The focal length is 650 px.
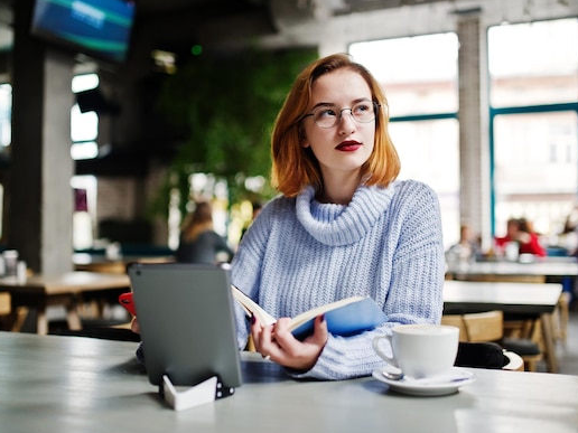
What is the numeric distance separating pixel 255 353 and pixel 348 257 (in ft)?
0.99

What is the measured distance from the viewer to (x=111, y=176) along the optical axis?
11.4m

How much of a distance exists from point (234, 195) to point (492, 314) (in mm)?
7328

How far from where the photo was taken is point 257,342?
113cm

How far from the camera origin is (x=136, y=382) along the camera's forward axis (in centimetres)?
111

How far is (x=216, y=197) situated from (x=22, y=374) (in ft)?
29.2

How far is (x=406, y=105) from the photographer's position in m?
10.0

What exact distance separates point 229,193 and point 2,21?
463cm

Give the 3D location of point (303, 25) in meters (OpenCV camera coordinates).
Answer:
(0.18, -2.52, 8.52)

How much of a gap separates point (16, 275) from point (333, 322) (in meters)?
4.05

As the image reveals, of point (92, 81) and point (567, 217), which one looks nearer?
point (567, 217)

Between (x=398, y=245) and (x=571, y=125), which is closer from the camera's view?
(x=398, y=245)

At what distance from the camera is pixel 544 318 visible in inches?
155

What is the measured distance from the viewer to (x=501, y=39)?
31.6 feet

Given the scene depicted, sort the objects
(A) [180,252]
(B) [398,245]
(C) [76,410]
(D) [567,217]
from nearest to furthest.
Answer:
(C) [76,410] < (B) [398,245] < (A) [180,252] < (D) [567,217]

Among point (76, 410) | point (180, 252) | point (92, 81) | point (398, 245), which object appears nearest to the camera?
point (76, 410)

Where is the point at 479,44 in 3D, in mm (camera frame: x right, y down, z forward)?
(2734, -2471, 9351)

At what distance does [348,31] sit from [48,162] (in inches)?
212

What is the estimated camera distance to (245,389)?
1.05 m

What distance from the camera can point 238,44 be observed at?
31.3ft

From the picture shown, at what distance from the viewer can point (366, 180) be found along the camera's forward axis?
155 centimetres

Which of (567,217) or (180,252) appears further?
(567,217)

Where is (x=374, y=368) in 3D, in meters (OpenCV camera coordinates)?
(0.15, 0.27, 1.15)
